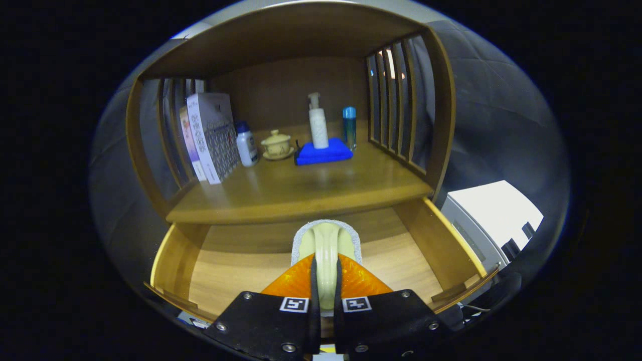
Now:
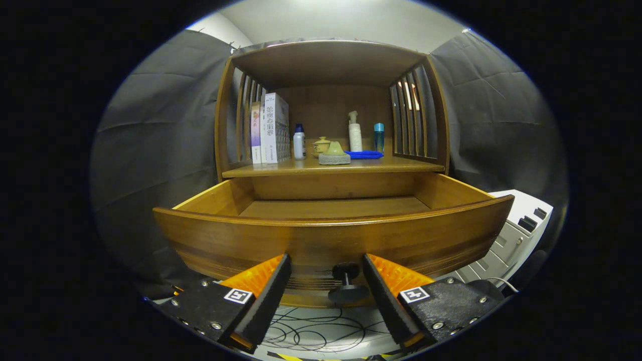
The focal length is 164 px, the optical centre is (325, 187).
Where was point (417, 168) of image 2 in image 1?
[396, 197]
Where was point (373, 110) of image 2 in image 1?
[343, 85]
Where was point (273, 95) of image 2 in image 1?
[195, 98]
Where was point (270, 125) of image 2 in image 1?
[199, 139]
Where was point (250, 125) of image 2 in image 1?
[182, 138]
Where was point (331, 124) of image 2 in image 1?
[287, 108]
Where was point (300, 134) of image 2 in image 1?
[244, 135]
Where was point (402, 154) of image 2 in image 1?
[379, 145]
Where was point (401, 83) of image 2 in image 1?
[383, 53]
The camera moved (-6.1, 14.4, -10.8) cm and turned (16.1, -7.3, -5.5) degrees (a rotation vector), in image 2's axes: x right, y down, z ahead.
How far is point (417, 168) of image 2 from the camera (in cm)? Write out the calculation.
In image 1: (396, 197)
Lens distortion: too large to triangulate
Depth ~ 31.7 cm
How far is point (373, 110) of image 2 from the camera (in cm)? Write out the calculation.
In image 1: (343, 85)
Lens distortion: too large to triangulate
Depth ~ 58.8 cm
